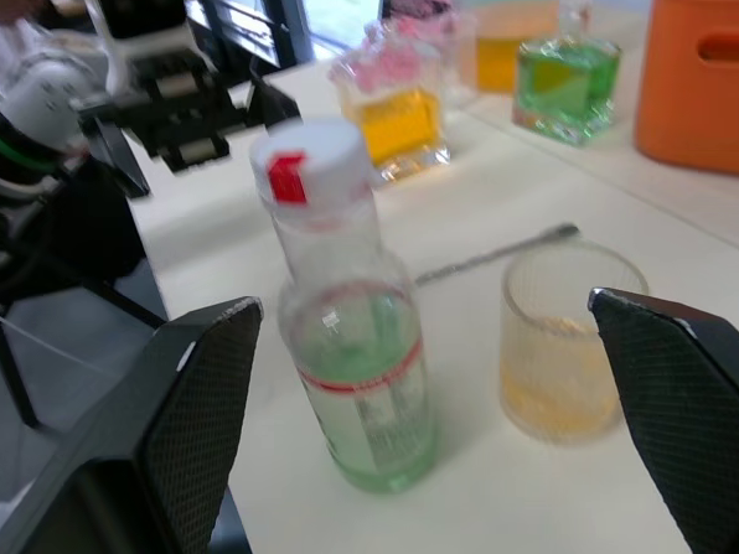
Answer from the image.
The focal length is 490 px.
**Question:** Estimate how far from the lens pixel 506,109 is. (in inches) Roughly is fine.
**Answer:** Maybe 23 inches.

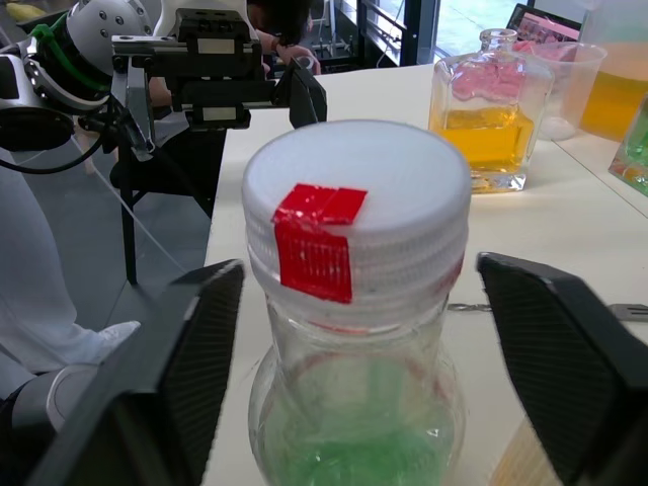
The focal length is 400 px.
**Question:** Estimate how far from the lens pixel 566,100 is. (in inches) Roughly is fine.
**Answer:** Maybe 17 inches.

